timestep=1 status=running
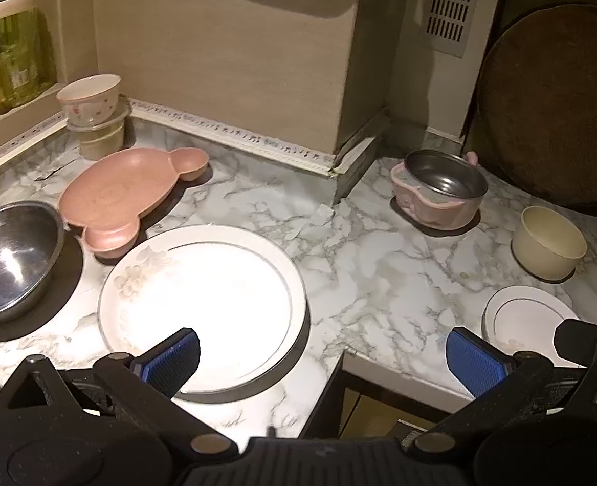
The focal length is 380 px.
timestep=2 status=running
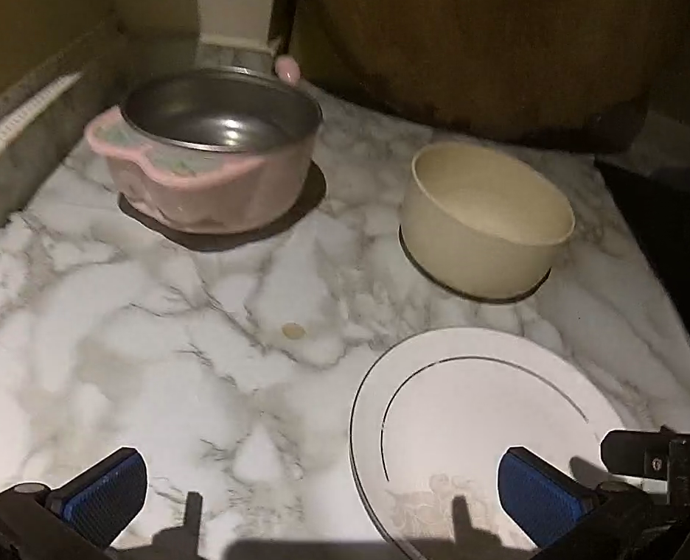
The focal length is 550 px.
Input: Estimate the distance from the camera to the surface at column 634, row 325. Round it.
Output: About 37 cm from the camera.
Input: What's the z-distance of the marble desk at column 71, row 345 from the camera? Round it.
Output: Close to 26 cm.
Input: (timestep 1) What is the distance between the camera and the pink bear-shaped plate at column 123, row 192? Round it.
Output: Depth: 53 cm.
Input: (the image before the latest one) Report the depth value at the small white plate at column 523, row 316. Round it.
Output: It's 40 cm away.
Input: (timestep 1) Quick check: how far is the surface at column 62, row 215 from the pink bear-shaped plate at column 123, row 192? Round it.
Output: Looks like 11 cm.
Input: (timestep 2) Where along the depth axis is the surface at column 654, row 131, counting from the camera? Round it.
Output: Around 62 cm.
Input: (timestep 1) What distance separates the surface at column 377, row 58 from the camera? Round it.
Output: Roughly 51 cm from the viewpoint.
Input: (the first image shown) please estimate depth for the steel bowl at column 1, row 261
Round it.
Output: Roughly 40 cm from the viewpoint.
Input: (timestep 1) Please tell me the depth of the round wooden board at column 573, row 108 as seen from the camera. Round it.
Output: Looks like 49 cm.
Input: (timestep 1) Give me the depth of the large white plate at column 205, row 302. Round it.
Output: 39 cm, roughly.
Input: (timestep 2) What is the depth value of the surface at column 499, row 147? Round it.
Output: 54 cm.
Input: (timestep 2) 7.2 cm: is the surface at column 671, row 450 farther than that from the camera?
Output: Yes
